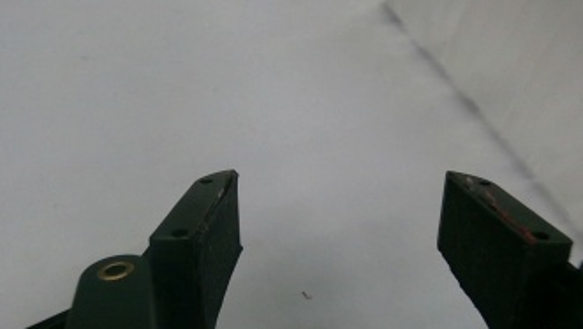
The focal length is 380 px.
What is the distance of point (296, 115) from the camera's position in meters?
0.201

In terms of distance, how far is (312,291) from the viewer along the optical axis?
5.80 inches

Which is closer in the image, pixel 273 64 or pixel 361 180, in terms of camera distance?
pixel 361 180

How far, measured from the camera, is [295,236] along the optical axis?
0.161 m

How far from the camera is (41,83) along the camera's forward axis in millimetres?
214

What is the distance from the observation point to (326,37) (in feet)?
0.779

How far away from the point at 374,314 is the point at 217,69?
0.155m

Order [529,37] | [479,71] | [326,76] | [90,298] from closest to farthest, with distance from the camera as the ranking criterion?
1. [90,298]
2. [529,37]
3. [479,71]
4. [326,76]

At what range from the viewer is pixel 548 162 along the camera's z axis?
0.160 metres

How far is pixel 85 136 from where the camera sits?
7.58 inches

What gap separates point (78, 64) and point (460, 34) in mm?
209

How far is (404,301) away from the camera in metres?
0.145

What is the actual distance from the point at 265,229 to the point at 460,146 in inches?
4.16

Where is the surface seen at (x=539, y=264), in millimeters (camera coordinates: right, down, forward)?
(46, 18, 68)

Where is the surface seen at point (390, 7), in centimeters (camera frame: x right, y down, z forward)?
(6.4, -10.2, 24.9)

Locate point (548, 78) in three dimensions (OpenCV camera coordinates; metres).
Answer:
(0.100, -0.034, 0.147)

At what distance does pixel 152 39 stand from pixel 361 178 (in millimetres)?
154

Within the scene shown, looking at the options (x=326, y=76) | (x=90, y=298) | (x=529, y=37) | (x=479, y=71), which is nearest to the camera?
(x=90, y=298)

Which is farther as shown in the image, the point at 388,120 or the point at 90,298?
the point at 388,120

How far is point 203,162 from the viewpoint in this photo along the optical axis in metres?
0.183

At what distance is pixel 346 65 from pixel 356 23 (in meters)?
0.042

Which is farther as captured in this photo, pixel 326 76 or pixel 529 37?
pixel 326 76
